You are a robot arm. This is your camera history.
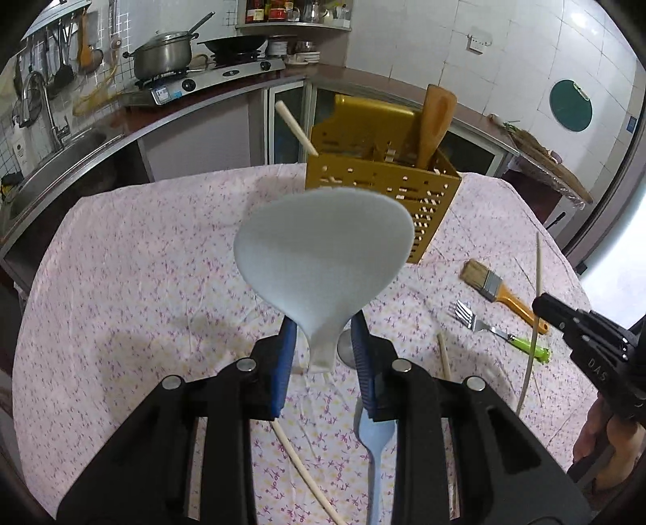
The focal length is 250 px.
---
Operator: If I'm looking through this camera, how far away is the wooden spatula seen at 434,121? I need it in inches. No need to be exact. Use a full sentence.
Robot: Along the camera's viewing axis, the wooden spatula seen at 434,121 is 9 inches out.
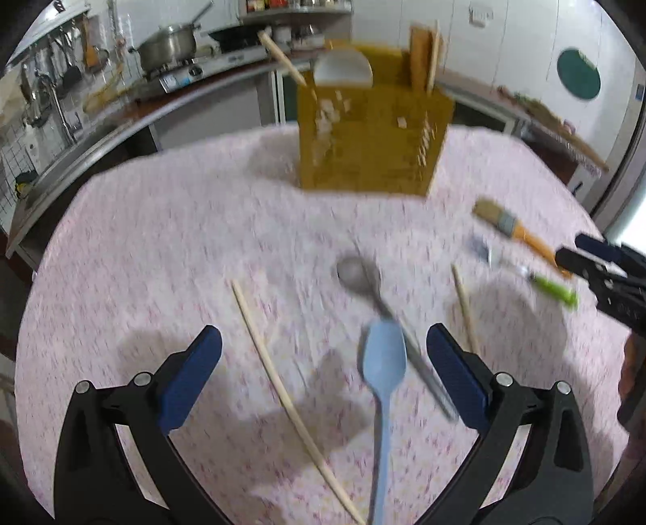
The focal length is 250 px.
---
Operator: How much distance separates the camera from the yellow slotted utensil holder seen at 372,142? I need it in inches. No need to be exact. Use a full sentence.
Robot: The yellow slotted utensil holder seen at 372,142 sits 9 inches from the camera.
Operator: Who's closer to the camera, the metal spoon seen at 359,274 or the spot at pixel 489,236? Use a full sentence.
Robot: Of the spot at pixel 489,236 and the metal spoon seen at 359,274, the one nearer the lens is the metal spoon seen at 359,274.
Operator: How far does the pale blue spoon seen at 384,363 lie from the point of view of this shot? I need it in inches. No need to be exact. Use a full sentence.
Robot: The pale blue spoon seen at 384,363 is at a depth of 7 inches.
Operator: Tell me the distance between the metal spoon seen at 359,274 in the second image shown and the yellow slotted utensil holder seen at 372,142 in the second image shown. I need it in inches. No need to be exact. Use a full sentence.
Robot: Measured in 3D, the distance from the metal spoon seen at 359,274 in the second image shown to the yellow slotted utensil holder seen at 372,142 in the second image shown is 5 inches.
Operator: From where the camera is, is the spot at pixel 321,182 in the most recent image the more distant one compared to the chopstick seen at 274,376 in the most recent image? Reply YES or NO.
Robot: YES.
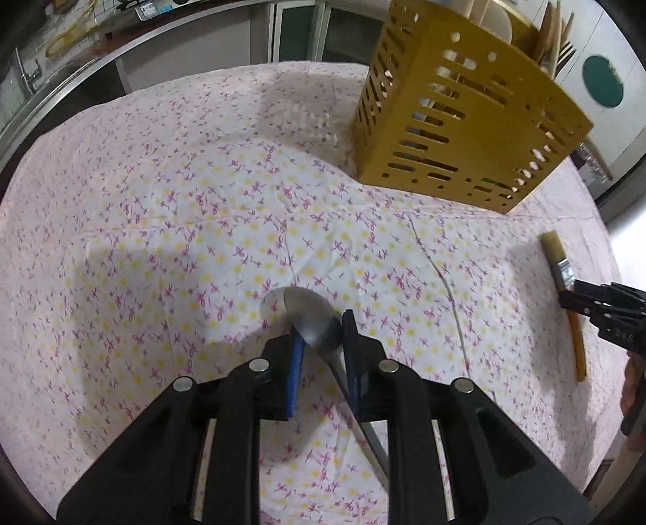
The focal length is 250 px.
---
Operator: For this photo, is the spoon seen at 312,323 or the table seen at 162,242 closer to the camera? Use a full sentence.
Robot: Out of the spoon seen at 312,323 and the table seen at 162,242, closest to the camera is the spoon.
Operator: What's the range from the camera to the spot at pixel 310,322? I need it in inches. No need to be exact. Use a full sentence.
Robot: The estimated depth of the spot at pixel 310,322 from the camera is 4 inches.
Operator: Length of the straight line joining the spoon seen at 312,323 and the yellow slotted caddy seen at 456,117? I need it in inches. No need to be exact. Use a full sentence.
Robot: The segment joining the spoon seen at 312,323 and the yellow slotted caddy seen at 456,117 has a length of 5 inches.
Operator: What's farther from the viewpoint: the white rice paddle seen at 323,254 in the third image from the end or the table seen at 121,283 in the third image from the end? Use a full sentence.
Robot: Measured from the camera, the farther of the white rice paddle seen at 323,254 in the third image from the end and the table seen at 121,283 in the third image from the end is the table.
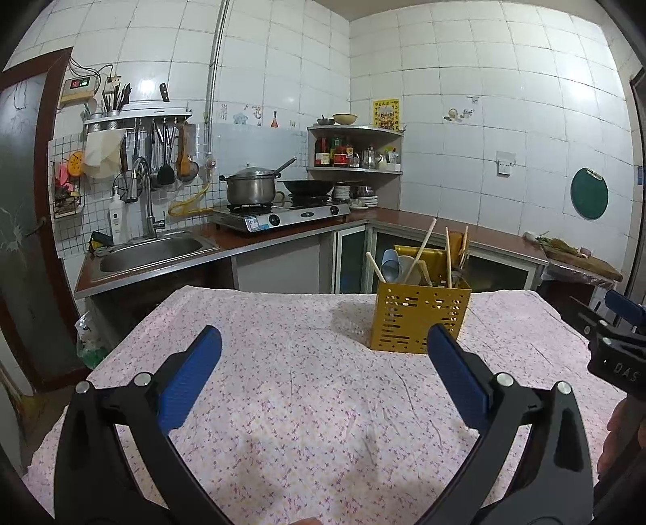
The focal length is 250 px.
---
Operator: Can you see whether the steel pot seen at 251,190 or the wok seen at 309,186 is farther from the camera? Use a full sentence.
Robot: Of the pair the steel pot seen at 251,190 and the wok seen at 309,186, the one farther out is the wok.
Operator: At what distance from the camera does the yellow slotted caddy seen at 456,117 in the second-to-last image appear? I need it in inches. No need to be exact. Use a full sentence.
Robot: The camera is separated from the yellow slotted caddy seen at 456,117 in the second-to-last image by 4 inches.
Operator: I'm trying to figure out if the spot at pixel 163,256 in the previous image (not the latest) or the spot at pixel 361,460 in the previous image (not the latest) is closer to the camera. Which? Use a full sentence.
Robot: Out of the spot at pixel 163,256 in the previous image (not the latest) and the spot at pixel 361,460 in the previous image (not the latest), closest to the camera is the spot at pixel 361,460 in the previous image (not the latest).
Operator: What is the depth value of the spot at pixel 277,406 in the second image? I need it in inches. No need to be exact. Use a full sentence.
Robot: The spot at pixel 277,406 in the second image sits 6 inches from the camera.
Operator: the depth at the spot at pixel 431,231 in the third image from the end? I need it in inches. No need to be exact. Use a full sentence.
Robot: The spot at pixel 431,231 in the third image from the end sits 10 inches from the camera.
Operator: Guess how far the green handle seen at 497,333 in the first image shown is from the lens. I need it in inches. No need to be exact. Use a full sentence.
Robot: In camera coordinates, the green handle seen at 497,333 in the first image shown has a depth of 10 inches.
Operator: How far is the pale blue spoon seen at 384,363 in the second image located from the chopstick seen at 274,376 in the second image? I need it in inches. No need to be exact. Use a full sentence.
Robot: A string stretched from the pale blue spoon seen at 384,363 in the second image to the chopstick seen at 274,376 in the second image would measure 3 inches.
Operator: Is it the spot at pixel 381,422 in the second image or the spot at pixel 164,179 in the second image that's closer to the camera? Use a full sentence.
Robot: Weighing the spot at pixel 381,422 in the second image against the spot at pixel 164,179 in the second image for camera distance, the nearer is the spot at pixel 381,422 in the second image.
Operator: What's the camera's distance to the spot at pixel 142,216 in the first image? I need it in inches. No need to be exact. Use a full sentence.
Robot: The camera is separated from the spot at pixel 142,216 in the first image by 12 inches.
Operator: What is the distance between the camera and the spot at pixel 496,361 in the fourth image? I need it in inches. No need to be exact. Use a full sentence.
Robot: The camera sees the spot at pixel 496,361 in the fourth image at a depth of 13 inches.
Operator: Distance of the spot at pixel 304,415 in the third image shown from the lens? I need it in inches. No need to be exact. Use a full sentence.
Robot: In camera coordinates, the spot at pixel 304,415 in the third image shown has a depth of 4 inches.
